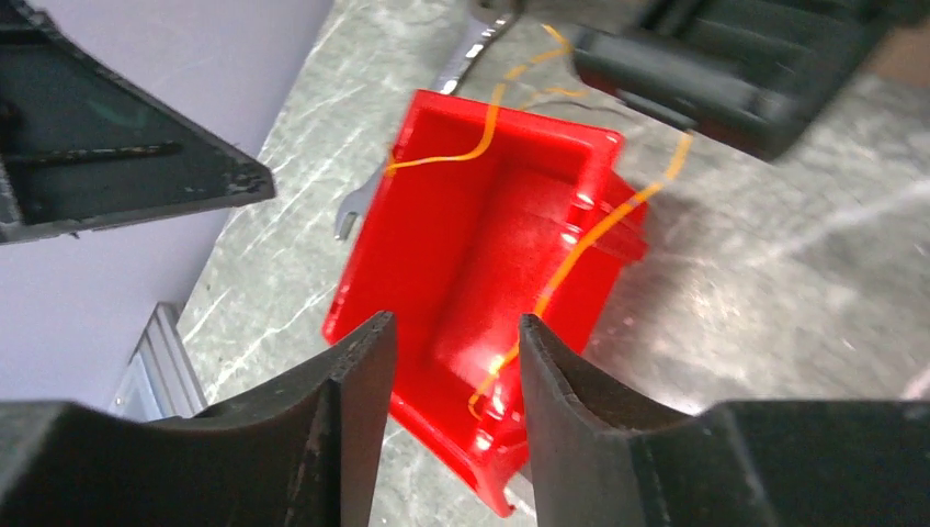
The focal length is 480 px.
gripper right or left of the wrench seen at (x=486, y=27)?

left

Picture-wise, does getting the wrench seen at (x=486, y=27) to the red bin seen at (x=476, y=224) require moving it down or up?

down

